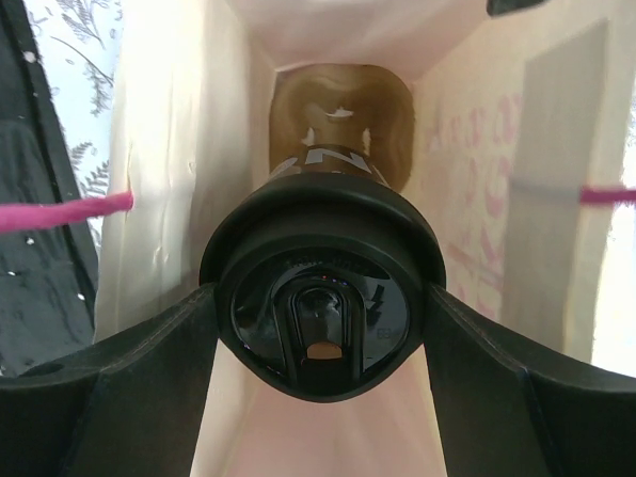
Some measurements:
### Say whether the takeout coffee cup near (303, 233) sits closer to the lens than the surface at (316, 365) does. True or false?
True

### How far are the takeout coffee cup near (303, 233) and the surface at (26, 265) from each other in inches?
10 in

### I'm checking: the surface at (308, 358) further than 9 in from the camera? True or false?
False

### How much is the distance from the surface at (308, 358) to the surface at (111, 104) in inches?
10 in

